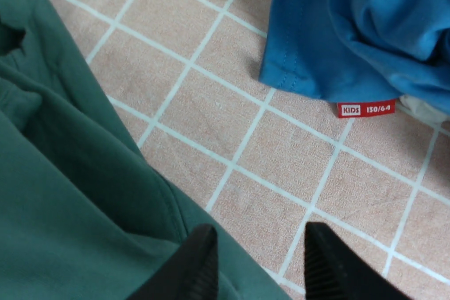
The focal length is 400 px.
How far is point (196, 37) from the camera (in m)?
0.229
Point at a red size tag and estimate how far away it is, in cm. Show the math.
Position in the image: (350, 109)
Endpoints: (338, 111), (394, 107)
Apparent size = √((394 − 338)² + (111 − 107)²) = 56 px
Actual size ≈ 3.0 cm
Depth = focal length × actual size / apparent size = 400 × 3.0 / 56 = 21.4 cm
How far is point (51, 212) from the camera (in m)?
0.164
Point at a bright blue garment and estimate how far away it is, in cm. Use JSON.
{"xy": [374, 40], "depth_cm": 17.0}
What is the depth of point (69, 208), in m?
0.166
